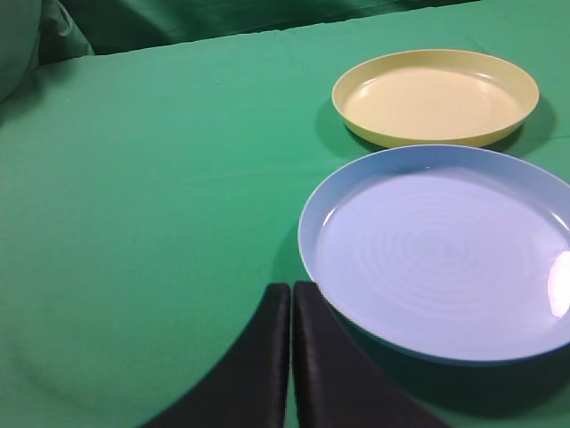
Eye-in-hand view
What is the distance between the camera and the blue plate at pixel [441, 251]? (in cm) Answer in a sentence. The distance from the camera to the blue plate at pixel [441, 251] is 30.4 cm.
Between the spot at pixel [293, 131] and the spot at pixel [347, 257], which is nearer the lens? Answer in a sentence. In this photo, of the spot at pixel [347, 257] and the spot at pixel [293, 131], the one closer to the camera is the spot at pixel [347, 257].
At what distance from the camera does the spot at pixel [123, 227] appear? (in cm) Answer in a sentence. The spot at pixel [123, 227] sits 36.6 cm from the camera.
